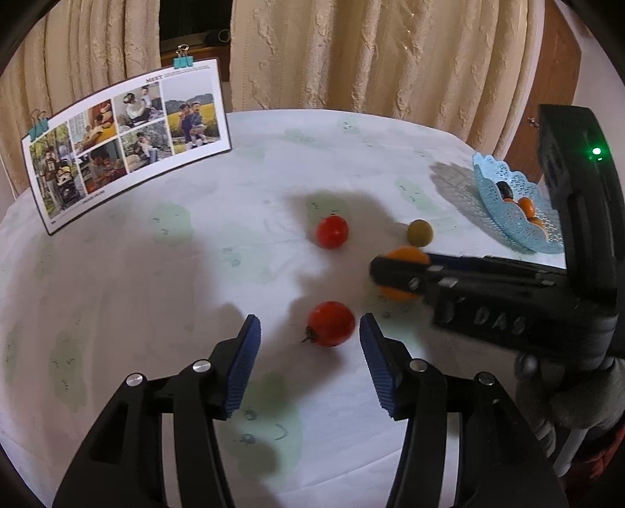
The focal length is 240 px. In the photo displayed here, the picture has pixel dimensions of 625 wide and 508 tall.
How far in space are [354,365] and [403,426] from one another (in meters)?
0.052

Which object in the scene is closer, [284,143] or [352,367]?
[352,367]

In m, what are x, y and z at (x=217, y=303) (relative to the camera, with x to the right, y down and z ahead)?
(-0.063, 0.031, 0.153)

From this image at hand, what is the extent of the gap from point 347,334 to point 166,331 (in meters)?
0.116

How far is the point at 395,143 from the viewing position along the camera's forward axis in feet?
1.236

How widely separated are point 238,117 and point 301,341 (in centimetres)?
36.6

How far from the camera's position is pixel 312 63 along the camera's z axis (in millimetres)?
427

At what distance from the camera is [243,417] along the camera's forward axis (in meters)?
0.108

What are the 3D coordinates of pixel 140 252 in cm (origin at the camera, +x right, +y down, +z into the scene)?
(-14.9, -0.5, 17.3)

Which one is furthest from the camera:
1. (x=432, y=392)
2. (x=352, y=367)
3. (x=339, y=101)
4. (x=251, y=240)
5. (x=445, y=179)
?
(x=339, y=101)

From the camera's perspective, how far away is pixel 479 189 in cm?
26.1

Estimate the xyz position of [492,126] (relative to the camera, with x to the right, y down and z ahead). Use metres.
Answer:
(0.764, -0.554, 0.673)

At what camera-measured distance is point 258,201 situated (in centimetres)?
22.9

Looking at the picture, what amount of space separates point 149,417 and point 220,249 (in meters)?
0.147

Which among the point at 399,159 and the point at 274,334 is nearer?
the point at 274,334

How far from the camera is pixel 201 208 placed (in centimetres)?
21.6

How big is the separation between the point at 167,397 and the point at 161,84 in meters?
0.322

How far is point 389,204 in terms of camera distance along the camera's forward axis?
24.8cm

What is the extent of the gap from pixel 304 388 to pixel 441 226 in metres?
0.214

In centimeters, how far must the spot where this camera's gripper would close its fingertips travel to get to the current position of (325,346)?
1.9

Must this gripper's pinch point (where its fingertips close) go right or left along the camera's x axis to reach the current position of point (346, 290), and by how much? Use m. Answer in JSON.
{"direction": "right", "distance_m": 0.027}

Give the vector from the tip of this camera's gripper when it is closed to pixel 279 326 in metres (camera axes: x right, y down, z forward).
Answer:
(-0.019, 0.009, 0.018)

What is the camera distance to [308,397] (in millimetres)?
120

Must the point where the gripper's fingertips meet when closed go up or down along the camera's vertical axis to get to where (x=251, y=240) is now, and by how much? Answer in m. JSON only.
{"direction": "up", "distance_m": 0.049}

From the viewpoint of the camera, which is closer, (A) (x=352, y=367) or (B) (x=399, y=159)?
(A) (x=352, y=367)

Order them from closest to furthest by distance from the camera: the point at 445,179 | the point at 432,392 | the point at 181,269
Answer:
1. the point at 432,392
2. the point at 181,269
3. the point at 445,179

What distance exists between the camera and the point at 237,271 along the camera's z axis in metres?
0.172
